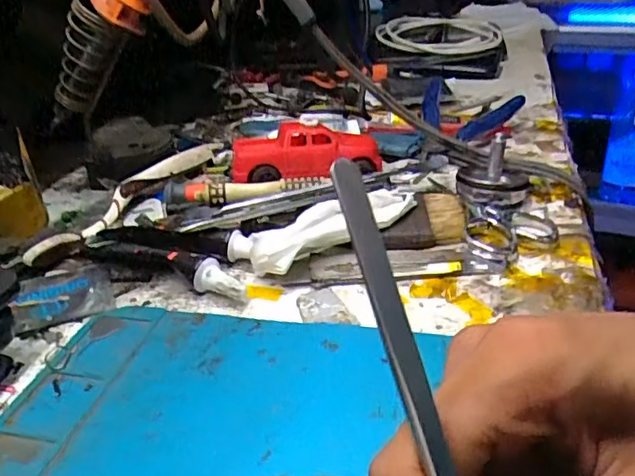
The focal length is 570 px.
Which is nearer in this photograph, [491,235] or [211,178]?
[491,235]

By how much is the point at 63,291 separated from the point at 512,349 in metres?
0.230

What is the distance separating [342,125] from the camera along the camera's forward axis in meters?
0.416

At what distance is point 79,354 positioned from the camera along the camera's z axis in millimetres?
244

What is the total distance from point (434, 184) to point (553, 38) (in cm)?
56.1

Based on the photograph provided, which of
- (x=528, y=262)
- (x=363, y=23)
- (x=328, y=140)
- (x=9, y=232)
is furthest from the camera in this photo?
(x=363, y=23)

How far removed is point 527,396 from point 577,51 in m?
0.916

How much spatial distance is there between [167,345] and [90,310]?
54 millimetres

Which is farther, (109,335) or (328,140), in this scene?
(328,140)

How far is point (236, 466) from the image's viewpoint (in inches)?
7.46

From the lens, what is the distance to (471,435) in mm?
121

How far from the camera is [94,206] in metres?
0.358

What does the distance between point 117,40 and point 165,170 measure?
86mm

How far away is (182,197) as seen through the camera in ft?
1.175

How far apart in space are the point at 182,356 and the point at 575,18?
0.985 m

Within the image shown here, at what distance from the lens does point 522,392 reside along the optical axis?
123 mm

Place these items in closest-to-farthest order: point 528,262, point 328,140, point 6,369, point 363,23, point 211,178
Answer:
point 6,369, point 528,262, point 328,140, point 211,178, point 363,23

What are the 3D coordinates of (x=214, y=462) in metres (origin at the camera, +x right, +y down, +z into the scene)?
(-0.035, 0.075, 0.191)

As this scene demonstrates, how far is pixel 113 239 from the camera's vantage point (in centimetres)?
31.2

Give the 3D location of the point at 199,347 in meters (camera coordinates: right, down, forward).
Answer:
(-0.050, 0.047, 0.241)

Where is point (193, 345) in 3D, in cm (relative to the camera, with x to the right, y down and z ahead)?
(-5.3, 4.6, 24.2)

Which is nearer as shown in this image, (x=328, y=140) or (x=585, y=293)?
(x=585, y=293)

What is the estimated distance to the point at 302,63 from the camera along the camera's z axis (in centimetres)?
60.5
